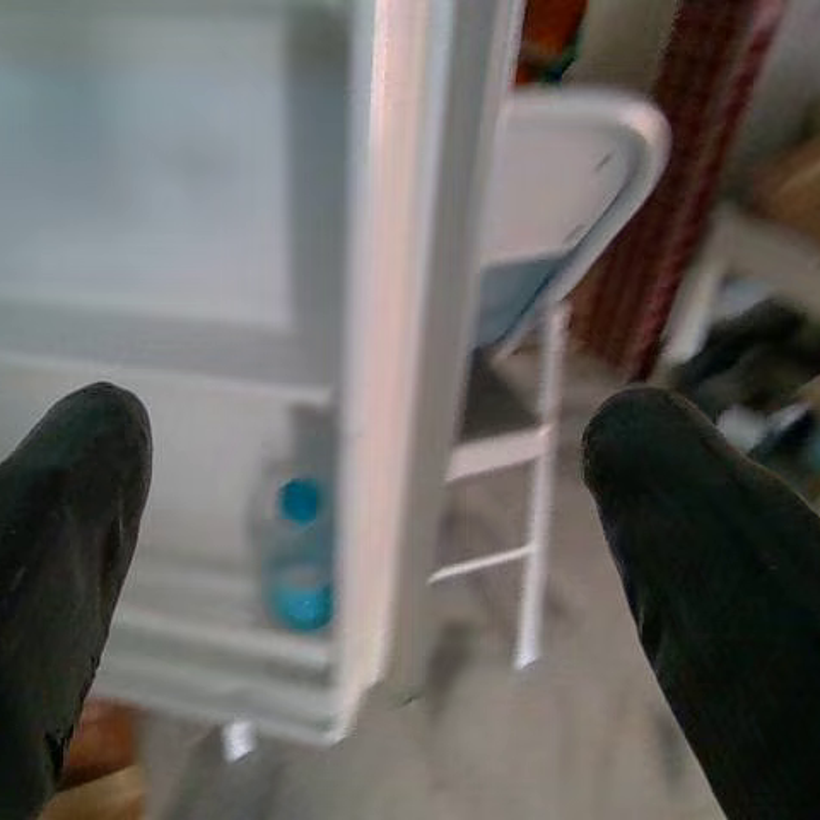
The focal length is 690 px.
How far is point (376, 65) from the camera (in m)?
0.261
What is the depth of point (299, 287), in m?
0.396
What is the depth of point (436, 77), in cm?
28.5
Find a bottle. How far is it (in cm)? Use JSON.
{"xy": [306, 573], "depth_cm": 47.4}
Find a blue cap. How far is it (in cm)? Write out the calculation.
Pixel: (299, 496)
Opposite edges: (300, 479), (300, 523)
Apparent size = 523 - 479 = 44 px
Real size ~ 3.0 cm
Distance from the camera = focal length * real size / apparent size = 690 * 3.0 / 44 = 47.0 cm
